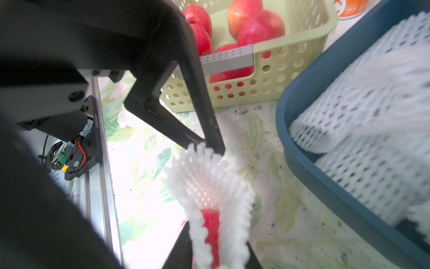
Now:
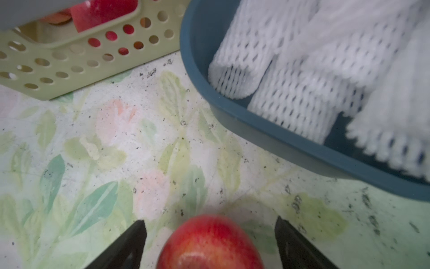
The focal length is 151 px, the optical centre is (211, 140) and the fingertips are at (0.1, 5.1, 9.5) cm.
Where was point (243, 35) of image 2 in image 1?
[330, 106]
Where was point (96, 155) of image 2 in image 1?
[189, 156]
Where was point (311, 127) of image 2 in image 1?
[380, 201]
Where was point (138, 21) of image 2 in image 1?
[249, 81]
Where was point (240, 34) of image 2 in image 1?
[328, 105]
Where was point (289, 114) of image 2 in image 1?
[356, 180]
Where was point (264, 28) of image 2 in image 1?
[351, 106]
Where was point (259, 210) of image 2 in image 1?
[305, 261]
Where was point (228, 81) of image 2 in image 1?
[307, 136]
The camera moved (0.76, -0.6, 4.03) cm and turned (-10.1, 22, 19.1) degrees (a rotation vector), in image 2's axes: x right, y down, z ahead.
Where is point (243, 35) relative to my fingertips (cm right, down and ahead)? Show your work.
In image 1: (330, 106)
Lens distortion: small, but non-square pixels can throw off triangulation
Depth by eye ≈ 9.6 cm
Right of the camera ≈ 2.1 cm
Down from the camera ≈ -6.3 cm
From the fingertips = (right, down, depth) − fingertips = (2.1, -6.3, 9.6) − (0.1, 5.1, 9.5) = (2.0, -11.4, 0.1) cm
If I closed now, would that point be between the fingertips? no
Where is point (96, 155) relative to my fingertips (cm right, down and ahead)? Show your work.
In image 1: (189, 156)
Lens distortion: small
Without the rotation = (189, 156) rotated by (10.1, -22, -19.1) degrees = (127, 148)
Disparity in x = 127 − 96 = 31 px
Pixels from centre = 127 − 211 = -84 px
Depth = (focal length × move right − pixels from centre × move ahead) / disparity = (151 × 0.76 − (-84) × 4.03) / 31 = (114.76 − (-338.52)) / 31 = 453.28 / 31 = 14.6 cm
Right of the camera = (x − centre x) × depth / focal length = (96 − 211) × 14.6 / 151 = -11.1 cm
Down from the camera = (y − centre y) × depth / focal length = (155 − 140) × 14.6 / 151 = 1.5 cm
From the fingertips = (right, down, depth) − fingertips = (-11.1, 1.5, 14.6) − (0.1, 5.1, 9.5) = (-11.2, -3.6, 5.1) cm
If I closed now, would that point be between the fingertips? no
